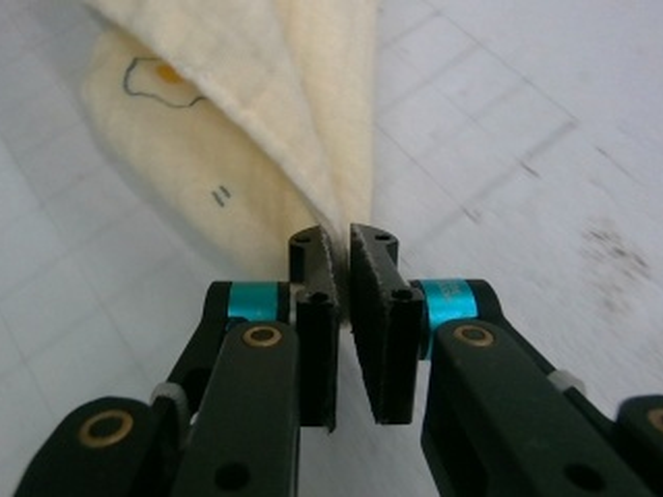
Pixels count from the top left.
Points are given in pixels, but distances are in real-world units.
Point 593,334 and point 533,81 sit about 3.2 inches from each other.
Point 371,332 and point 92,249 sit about 3.4 inches from each other.
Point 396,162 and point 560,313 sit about 2.3 inches from each other.
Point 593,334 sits 4.7 inches from the camera.
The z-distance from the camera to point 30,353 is 4.4 inches.
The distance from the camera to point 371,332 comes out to 3.3 inches.
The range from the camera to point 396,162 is 5.3 inches.
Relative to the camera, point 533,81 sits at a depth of 5.8 inches.
